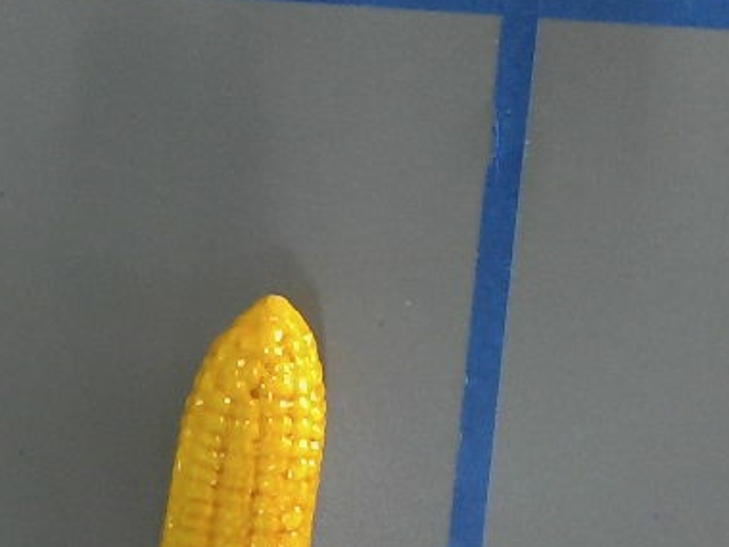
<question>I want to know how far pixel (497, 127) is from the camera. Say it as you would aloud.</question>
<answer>two hundred fifty-one millimetres</answer>
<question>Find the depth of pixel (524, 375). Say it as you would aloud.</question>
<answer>two hundred sixty-three millimetres</answer>
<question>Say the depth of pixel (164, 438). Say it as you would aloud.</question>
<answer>two hundred sixty-one millimetres</answer>
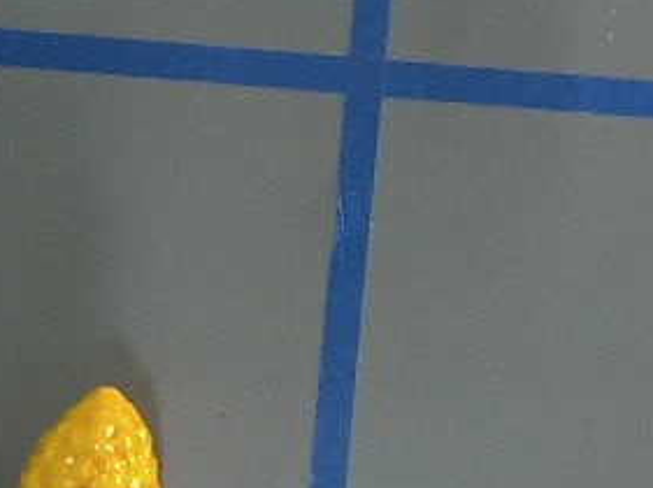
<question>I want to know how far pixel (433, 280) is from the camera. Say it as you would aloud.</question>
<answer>two hundred ninety-six millimetres</answer>
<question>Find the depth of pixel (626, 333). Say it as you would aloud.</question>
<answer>three hundred four millimetres</answer>
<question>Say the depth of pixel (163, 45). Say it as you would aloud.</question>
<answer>two hundred eighty-one millimetres</answer>
